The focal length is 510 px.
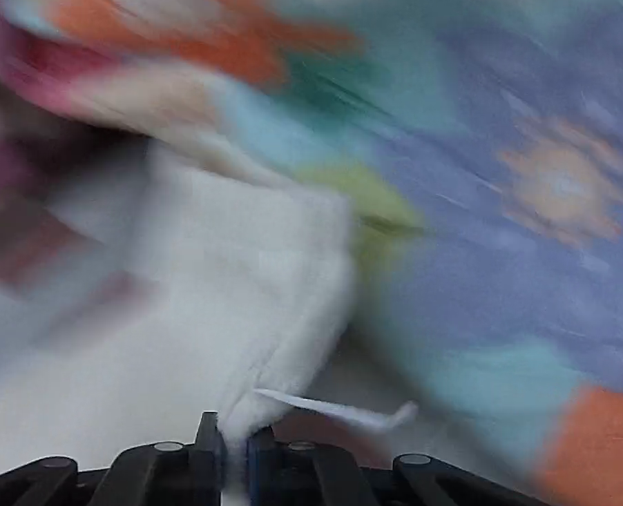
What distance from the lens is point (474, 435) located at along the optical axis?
16.6cm

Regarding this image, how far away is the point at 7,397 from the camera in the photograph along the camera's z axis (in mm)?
221

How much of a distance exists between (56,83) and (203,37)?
126mm

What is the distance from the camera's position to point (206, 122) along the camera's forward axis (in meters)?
0.246

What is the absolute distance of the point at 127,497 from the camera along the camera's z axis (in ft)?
0.231

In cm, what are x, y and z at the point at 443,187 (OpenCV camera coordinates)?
(5.1, -2.6, 19.5)

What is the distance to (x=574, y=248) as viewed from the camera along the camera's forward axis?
0.164m

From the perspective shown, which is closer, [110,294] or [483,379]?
[483,379]

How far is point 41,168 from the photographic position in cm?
33.8

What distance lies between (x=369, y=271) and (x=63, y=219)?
0.253 meters

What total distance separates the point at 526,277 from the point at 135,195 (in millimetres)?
265

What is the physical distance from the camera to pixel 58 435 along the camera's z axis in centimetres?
18.4

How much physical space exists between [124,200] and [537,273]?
273mm

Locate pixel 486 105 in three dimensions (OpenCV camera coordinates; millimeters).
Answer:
(68, -57, 185)

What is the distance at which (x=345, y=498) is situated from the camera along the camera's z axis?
0.075 meters

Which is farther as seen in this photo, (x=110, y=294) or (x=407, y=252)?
(x=110, y=294)

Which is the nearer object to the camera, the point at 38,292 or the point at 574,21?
the point at 574,21

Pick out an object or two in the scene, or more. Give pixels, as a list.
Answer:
- white tag (341, 409)
